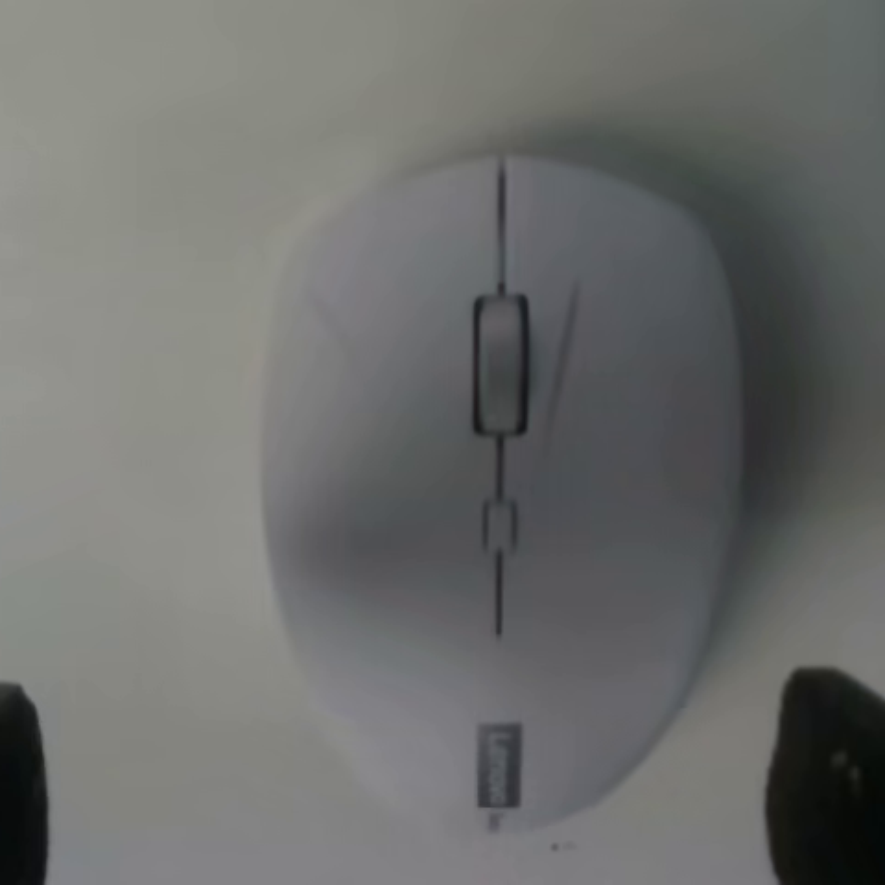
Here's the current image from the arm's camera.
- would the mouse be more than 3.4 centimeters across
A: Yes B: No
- A: Yes
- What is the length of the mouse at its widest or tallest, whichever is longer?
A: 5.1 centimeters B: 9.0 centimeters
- B: 9.0 centimeters
